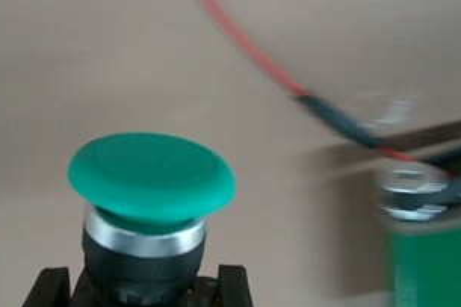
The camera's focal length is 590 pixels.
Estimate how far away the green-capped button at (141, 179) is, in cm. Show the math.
Physical size ~ 3.9 cm
Opposite edges: (70, 179), (233, 179)
Size in pixels = 233 - 70 = 163 px
Depth = focal length * physical size / size in pixels = 590 * 3.9 / 163 = 14.1 cm
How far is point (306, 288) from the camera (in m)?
0.38
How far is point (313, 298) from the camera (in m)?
0.39
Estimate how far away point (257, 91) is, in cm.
33.0
